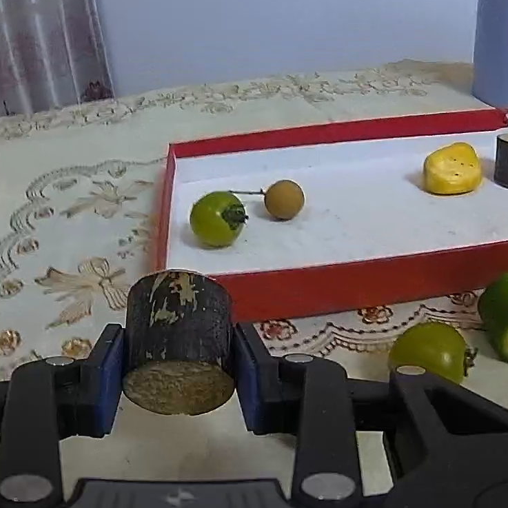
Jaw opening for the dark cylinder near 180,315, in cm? 2.7 centimetres
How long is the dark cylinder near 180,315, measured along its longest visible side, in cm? 3.9 centimetres
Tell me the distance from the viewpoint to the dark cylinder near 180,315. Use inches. 5.2 inches
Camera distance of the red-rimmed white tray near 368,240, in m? 0.308 metres
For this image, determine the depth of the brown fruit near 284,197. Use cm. 33.2 centimetres
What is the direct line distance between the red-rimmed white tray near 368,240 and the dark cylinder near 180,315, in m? 0.212 metres
